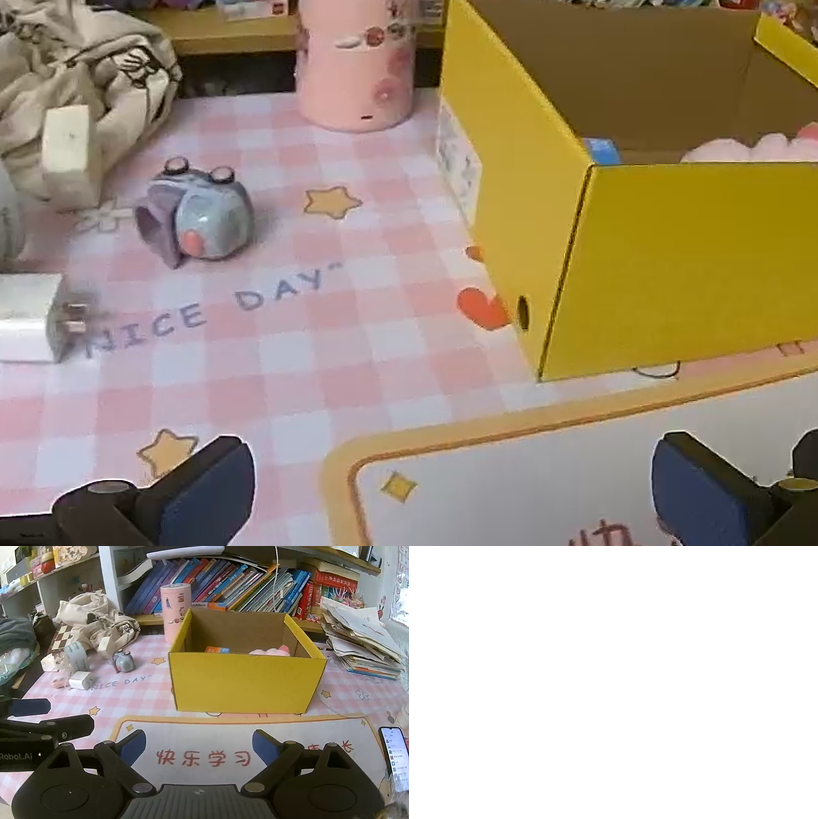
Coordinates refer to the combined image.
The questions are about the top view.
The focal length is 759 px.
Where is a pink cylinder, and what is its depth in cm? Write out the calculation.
Pixel: (357, 20)
Edges: (297, 6), (421, 12)
Span in pixels = √((421 − 297)² + (12 − 6)²) = 124 px
True span ≈ 8.4 cm
Depth = focal length × true span / span in pixels = 759 × 8.4 / 124 = 51.4 cm
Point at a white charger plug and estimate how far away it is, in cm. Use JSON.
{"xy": [14, 330], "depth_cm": 30.9}
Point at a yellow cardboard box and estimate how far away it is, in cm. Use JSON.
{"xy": [739, 254], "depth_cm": 33.3}
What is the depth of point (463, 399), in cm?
34.1
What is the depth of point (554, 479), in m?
0.311
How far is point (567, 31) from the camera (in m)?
0.474
